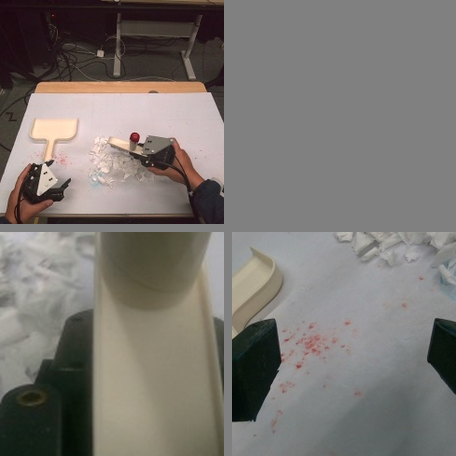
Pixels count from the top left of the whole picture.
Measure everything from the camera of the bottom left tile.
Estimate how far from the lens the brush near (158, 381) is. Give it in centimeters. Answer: Looks like 8.0 cm.
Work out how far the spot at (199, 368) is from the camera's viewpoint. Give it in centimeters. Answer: Somewhere near 8.2 cm.
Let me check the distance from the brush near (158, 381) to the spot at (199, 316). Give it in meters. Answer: About 0.021 m apart.
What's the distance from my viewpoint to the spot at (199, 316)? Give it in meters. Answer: 0.089 m or so.
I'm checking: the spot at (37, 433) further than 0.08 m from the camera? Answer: no
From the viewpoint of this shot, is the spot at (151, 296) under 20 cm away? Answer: yes
